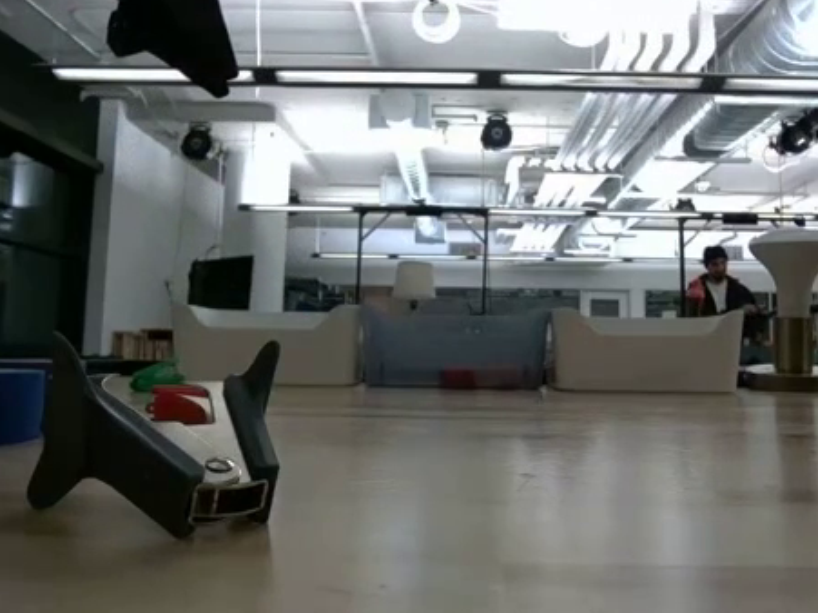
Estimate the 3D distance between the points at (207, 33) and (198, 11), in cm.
1.4
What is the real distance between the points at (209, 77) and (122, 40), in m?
0.08
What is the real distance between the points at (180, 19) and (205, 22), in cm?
1.6
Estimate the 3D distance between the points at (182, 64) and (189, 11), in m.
0.05
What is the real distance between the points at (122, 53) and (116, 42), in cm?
0.9
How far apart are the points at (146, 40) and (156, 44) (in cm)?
1.1
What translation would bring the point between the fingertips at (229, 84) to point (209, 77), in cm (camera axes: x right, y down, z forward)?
-1.7, -0.7, 0.6
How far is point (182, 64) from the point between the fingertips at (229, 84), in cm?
3.7
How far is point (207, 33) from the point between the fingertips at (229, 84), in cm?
3.7
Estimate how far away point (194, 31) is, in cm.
39.2
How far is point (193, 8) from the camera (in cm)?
39.2
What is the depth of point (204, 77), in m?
0.43
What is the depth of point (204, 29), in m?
0.40
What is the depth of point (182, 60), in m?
0.43
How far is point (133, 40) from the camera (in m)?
0.43
